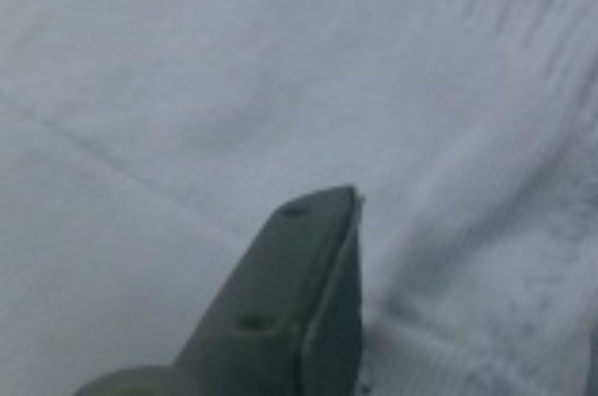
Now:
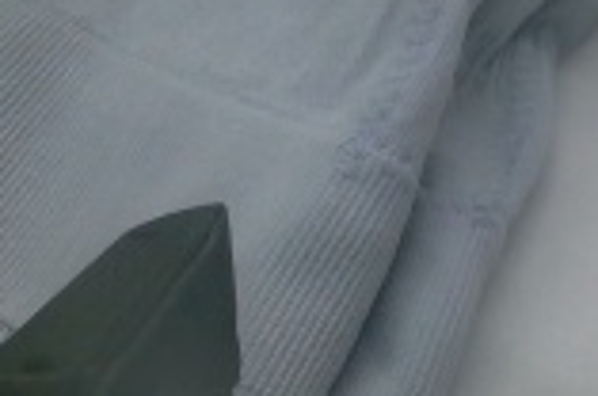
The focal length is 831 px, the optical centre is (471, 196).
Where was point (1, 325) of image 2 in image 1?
out of view
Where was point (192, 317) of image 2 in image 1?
on the gripper
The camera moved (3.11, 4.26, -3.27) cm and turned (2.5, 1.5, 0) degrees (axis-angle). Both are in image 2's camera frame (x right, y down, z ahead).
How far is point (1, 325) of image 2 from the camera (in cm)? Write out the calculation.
In image 1: out of view, so can't triangulate
Estimated depth ≈ 15.1 cm
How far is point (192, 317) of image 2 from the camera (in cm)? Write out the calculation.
In image 1: it moves with the camera, so can't triangulate
Estimated depth ≈ 8.0 cm
